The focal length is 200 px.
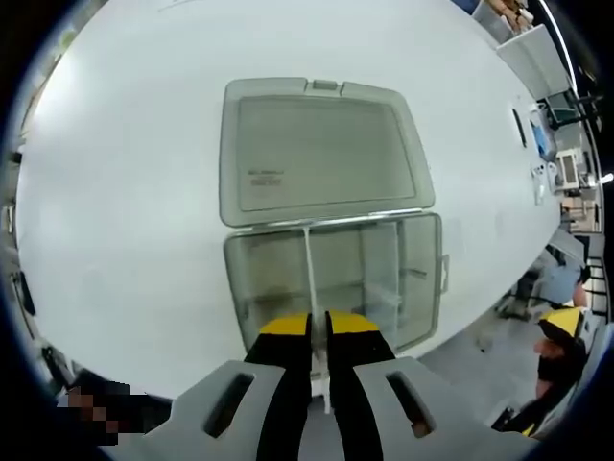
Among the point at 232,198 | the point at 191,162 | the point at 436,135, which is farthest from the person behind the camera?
the point at 436,135

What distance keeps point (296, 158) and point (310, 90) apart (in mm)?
64

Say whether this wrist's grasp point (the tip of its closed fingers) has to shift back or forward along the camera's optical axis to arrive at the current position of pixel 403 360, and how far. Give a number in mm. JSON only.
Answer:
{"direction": "back", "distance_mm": 70}

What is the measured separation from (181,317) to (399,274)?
214mm

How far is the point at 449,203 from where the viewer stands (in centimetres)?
20.6

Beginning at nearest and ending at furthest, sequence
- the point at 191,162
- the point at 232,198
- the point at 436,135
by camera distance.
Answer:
the point at 232,198
the point at 191,162
the point at 436,135

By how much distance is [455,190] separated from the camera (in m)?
0.21

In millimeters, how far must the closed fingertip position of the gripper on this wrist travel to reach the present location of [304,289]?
44

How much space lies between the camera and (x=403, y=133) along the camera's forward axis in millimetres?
166

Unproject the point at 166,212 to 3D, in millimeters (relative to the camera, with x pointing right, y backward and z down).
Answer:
(-126, -138, -10)

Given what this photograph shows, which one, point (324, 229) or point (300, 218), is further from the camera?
point (324, 229)

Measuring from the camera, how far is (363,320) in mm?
88

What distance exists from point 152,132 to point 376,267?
238 mm

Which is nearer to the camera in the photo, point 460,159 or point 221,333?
point 221,333

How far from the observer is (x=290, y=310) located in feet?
0.54

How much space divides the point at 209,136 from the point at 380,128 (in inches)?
5.93

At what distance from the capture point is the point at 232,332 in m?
0.15

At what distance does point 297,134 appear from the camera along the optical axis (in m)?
0.14

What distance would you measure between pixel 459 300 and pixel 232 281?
282 millimetres

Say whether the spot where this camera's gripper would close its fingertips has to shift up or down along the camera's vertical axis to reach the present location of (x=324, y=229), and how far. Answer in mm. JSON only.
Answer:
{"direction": "up", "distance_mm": 47}

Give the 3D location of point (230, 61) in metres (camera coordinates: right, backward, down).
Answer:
(-0.086, -0.144, -0.165)

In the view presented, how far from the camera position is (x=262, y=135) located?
13.5 centimetres

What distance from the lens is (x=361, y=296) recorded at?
0.18 meters

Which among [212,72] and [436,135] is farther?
[436,135]

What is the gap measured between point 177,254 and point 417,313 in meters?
0.22

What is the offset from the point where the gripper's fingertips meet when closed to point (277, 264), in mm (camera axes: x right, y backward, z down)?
(-28, -37, -18)

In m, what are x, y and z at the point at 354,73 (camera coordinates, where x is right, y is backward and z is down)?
(0.042, -0.175, -0.164)
